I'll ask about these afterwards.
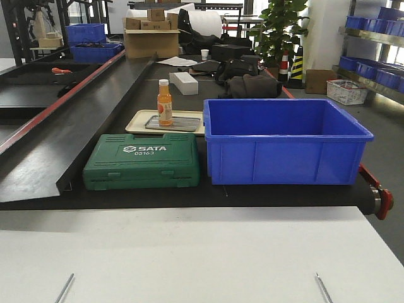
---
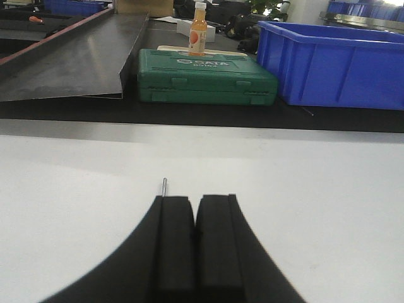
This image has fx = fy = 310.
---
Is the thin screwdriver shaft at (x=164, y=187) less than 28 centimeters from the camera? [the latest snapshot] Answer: No.
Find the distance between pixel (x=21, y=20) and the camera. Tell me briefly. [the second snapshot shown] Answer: Measured from the camera, pixel (x=21, y=20) is 240.7 centimeters away.
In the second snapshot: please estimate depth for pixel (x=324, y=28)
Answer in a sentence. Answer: The estimated depth of pixel (x=324, y=28) from the camera is 104.0 centimeters.
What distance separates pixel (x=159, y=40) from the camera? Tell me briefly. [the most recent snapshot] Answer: The photo places pixel (x=159, y=40) at a depth of 155.4 centimeters.
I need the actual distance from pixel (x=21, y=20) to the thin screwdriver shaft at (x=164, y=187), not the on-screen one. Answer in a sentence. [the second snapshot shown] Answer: The estimated distance from the thin screwdriver shaft at (x=164, y=187) to pixel (x=21, y=20) is 249.8 centimeters.
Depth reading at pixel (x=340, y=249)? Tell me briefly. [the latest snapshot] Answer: Pixel (x=340, y=249) has a depth from the camera of 41.3 centimeters.
